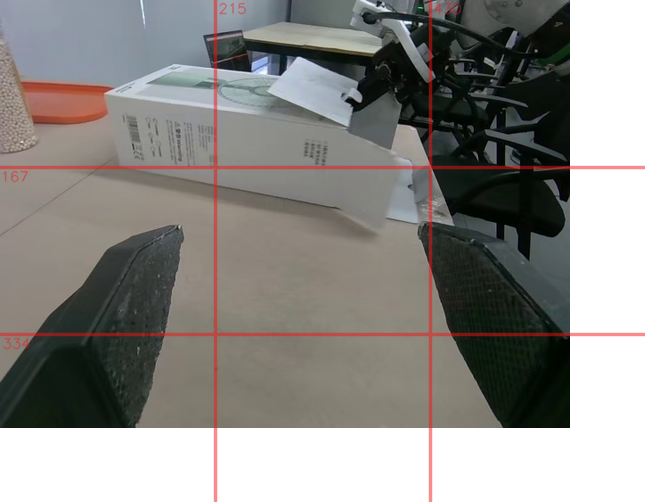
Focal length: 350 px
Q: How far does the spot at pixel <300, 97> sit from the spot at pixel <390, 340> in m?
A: 0.233
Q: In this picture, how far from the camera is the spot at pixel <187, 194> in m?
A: 0.359
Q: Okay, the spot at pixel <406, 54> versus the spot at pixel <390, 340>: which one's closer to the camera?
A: spot at pixel <390, 340>
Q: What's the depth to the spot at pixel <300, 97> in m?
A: 0.342
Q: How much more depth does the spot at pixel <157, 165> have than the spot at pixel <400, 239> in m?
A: 0.060
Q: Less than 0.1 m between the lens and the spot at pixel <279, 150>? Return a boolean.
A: false
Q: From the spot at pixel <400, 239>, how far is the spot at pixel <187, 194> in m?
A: 0.213
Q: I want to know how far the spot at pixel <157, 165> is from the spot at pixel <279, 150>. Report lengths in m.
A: 0.140
